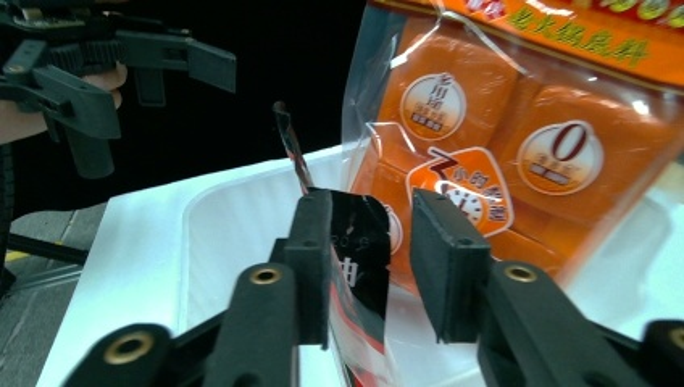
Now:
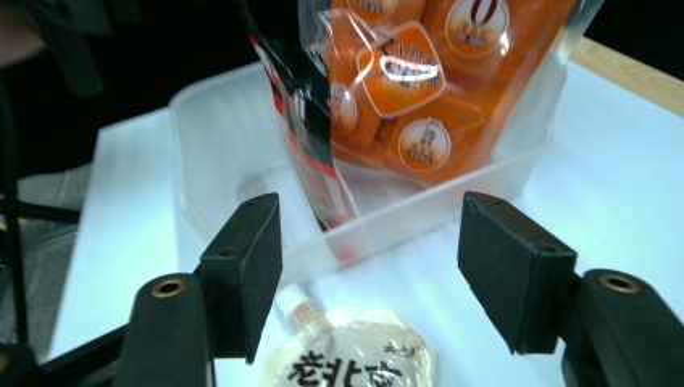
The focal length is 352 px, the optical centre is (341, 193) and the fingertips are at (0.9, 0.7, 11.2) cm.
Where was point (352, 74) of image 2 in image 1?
[399, 191]
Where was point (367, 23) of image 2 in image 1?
[422, 141]
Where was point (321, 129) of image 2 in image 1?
[374, 297]
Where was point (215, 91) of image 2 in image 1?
[238, 189]
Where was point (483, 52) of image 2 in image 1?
[564, 191]
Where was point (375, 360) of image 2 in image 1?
out of view
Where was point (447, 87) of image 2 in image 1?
[515, 223]
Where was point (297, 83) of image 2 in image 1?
[351, 243]
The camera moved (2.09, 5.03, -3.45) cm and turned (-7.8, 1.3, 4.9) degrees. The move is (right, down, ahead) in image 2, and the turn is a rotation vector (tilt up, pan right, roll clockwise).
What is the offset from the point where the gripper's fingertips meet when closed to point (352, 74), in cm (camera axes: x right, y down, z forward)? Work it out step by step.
Match in image 1: (399, 191)
Lens distortion: small
Without the rotation = (399, 191) rotated by (7.8, -1.3, -4.9) degrees = (389, 138)
Shift in y = 138 − 74 = 64 px
Pixels from centre = 138 − 193 = -55 px
Depth = (focal length × move down − pixels from centre × move ahead) ÷ shift = (352 × 5.03 − (-55) × (-3.45)) ÷ 64 = (1770.56 − 189.75) ÷ 64 = 1580.81 ÷ 64 = 24.7 cm
Right of the camera = (x − centre x) × depth ÷ focal length = (352 − 341) × 24.7 ÷ 352 = 0.8 cm
Down from the camera = (y − centre y) × depth ÷ focal length = (74 − 193) × 24.7 ÷ 352 = -8.4 cm
Offset = (right, down, depth) − fingertips = (0.8, -8.4, 24.7) − (0.9, 0.7, 11.2) = (-0.1, -9.1, 13.5) cm
Would closing now pinch that exact spot? no
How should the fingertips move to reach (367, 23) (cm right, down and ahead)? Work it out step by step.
Match in image 1: (422, 141)
Lens distortion: small
Without the rotation = (422, 141) rotated by (7.8, -1.3, -4.9) degrees = (409, 84)
Shift in y = 84 − 23 = 61 px
Pixels from centre = 84 − 193 = -109 px
Depth = (focal length × move down − pixels from centre × move ahead) ÷ shift = (352 × 5.03 − (-109) × (-3.45)) ÷ 61 = (1770.56 − 376.05) ÷ 61 = 1394.51 ÷ 61 = 22.9 cm
Right of the camera = (x − centre x) × depth ÷ focal length = (367 − 341) × 22.9 ÷ 352 = 1.7 cm
Down from the camera = (y − centre y) × depth ÷ focal length = (23 − 193) × 22.9 ÷ 352 = -11.1 cm
Offset = (right, down, depth) − fingertips = (1.7, -11.1, 22.9) − (0.9, 0.7, 11.2) = (0.8, -11.8, 11.7) cm
Would closing now pinch that exact spot? no
